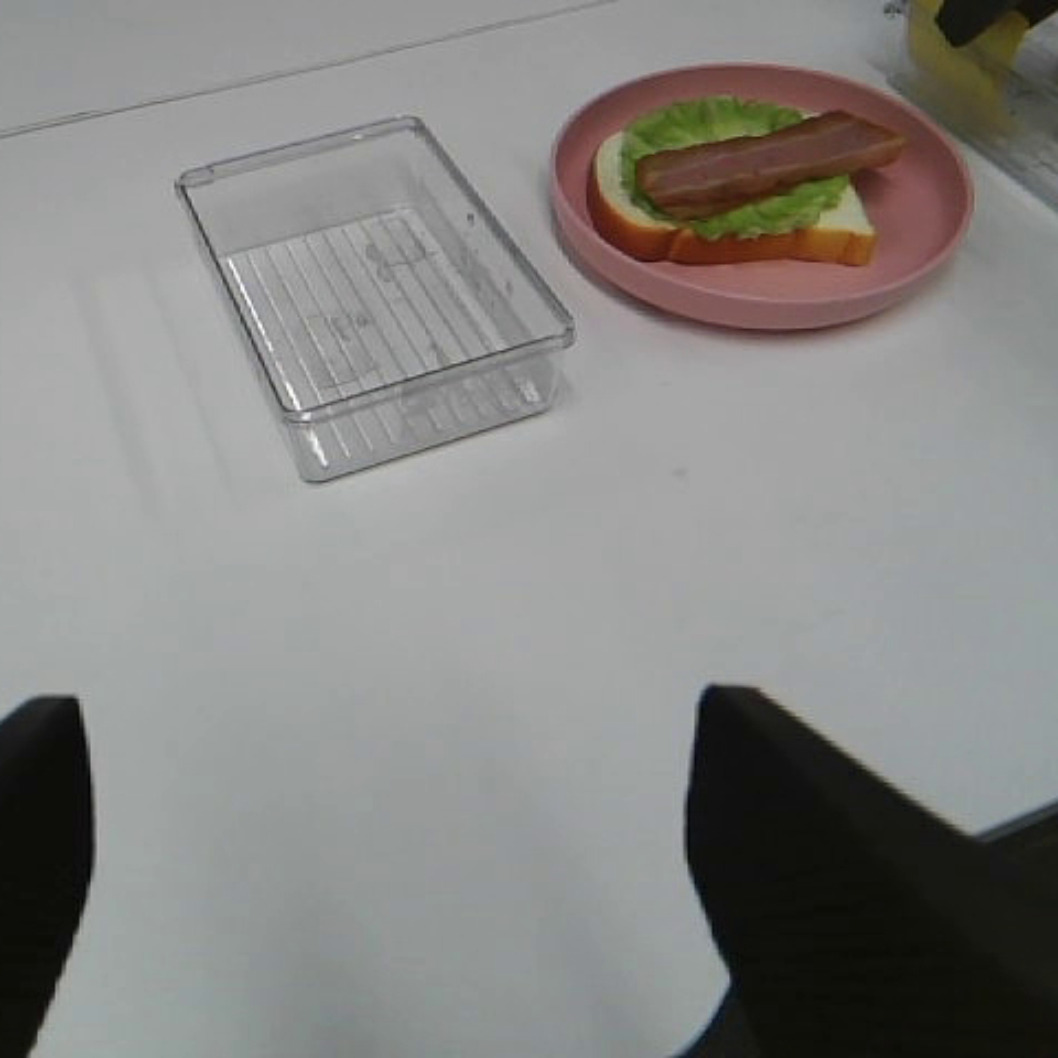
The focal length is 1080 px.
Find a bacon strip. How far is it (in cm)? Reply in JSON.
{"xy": [706, 177], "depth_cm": 55.0}
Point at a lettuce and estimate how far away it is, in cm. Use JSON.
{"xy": [706, 120], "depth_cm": 59.6}
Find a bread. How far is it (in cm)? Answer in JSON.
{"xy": [843, 236], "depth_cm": 54.0}
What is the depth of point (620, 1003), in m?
0.331
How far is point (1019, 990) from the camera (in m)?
0.065
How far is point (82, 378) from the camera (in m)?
0.526
